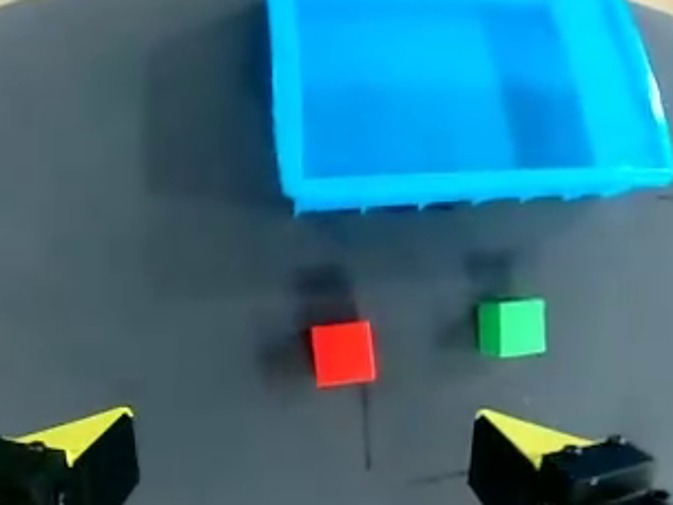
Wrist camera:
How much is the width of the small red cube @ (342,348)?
0.029 m
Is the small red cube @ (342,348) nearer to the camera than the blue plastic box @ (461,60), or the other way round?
The small red cube
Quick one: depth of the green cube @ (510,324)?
0.229 m
